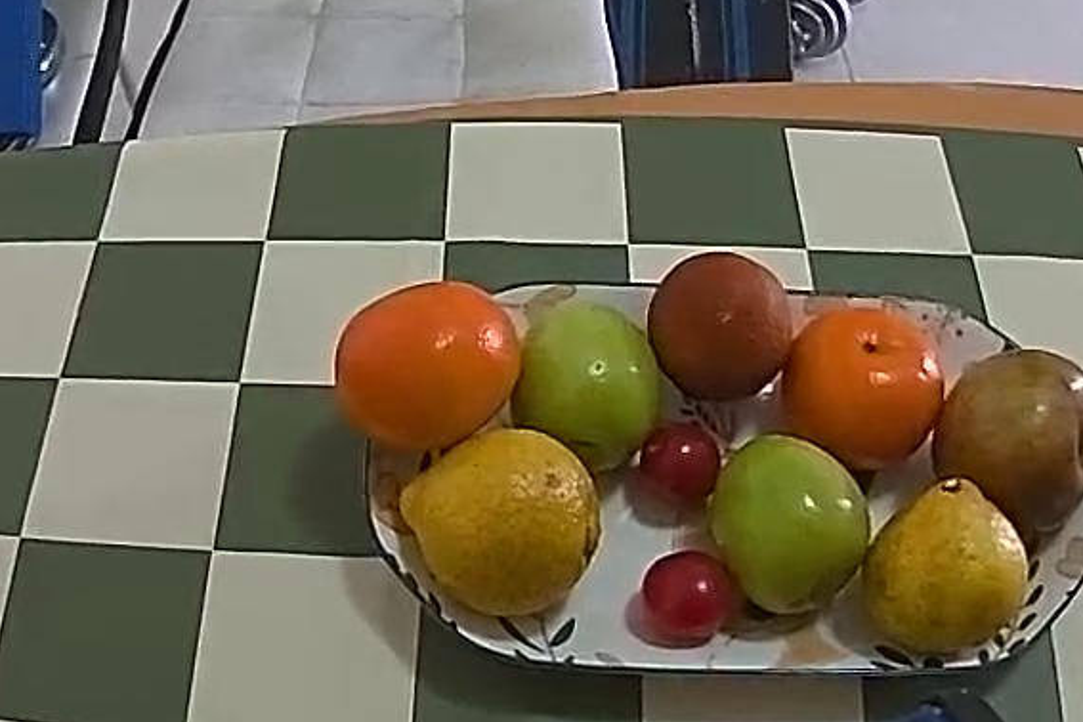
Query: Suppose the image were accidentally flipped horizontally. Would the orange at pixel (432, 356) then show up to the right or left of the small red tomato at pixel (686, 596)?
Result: Right
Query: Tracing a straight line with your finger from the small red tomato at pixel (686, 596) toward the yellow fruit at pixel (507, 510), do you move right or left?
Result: Left
